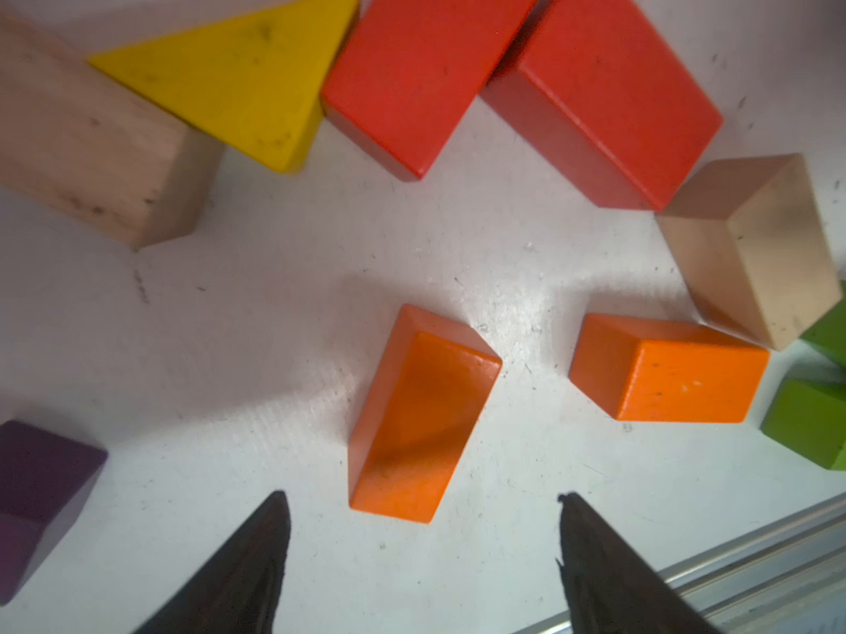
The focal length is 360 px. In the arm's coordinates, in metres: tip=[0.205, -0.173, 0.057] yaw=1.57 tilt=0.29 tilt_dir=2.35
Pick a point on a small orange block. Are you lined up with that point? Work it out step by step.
Small orange block: at (655, 371)
Where the gripper would land: (406, 464)
Gap right in the image ≈ 0.086 m
Gap up in the image ≈ 0.024 m
Image right, in the arm's axes = (cos(yaw), sin(yaw)) = (cos(1.57), sin(1.57)) = (0.001, 1.000)
Image up, in the arm's axes = (-sin(yaw), cos(yaw)) = (-1.000, 0.001)
Move = gap right × image right + gap up × image up = 0.086 × (0.001, 1.000) + 0.024 × (-1.000, 0.001) = (-0.024, 0.086) m
New position = tip + move = (0.205, -0.173) + (-0.024, 0.086) = (0.181, -0.087) m
Length of the move = √((-0.024)² + 0.086²) = 0.089 m
Lined up (within 0.02 m)? 0.089 ≥ 0.02, so no
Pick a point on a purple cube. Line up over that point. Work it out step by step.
Purple cube: at (0, 503)
Where the gripper would land: (406, 464)
Gap right in the image ≈ -0.109 m
Gap up in the image ≈ 0.003 m
Image right, in the arm's axes = (cos(yaw), sin(yaw)) = (cos(1.57), sin(1.57)) = (0.001, 1.000)
Image up, in the arm's axes = (-sin(yaw), cos(yaw)) = (-1.000, 0.001)
Move = gap right × image right + gap up × image up = -0.109 × (0.001, 1.000) + 0.003 × (-1.000, 0.001) = (-0.003, -0.109) m
New position = tip + move = (0.205, -0.173) + (-0.003, -0.109) = (0.202, -0.282) m
Length of the move = √((-0.003)² + (-0.109)²) = 0.109 m
Already lined up (within 0.02 m)? 0.109 ≥ 0.02, so no
